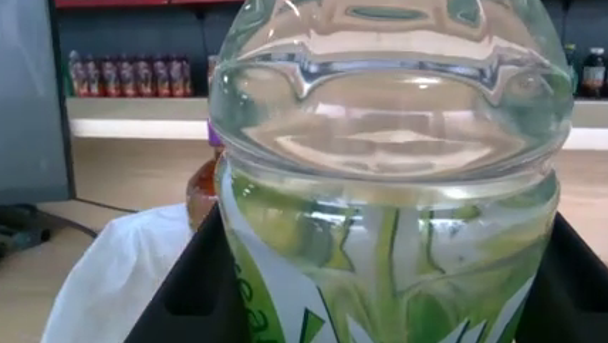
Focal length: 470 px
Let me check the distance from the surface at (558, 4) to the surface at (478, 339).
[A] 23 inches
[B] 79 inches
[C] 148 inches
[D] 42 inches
[B]
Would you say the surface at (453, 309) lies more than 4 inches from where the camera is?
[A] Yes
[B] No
[B]
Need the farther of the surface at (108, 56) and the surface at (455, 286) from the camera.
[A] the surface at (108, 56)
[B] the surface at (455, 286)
[A]
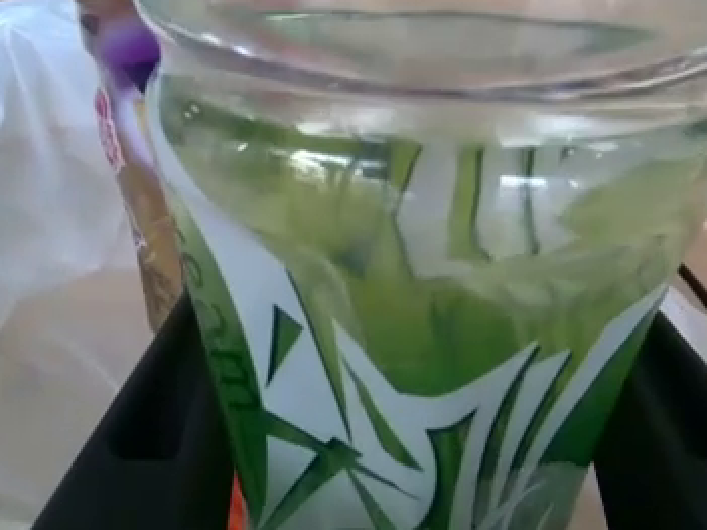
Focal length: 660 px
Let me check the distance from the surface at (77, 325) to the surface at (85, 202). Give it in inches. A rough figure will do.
2 inches
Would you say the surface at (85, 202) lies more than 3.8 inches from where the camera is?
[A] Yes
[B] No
[A]
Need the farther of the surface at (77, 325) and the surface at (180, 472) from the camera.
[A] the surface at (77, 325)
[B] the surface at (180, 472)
[A]
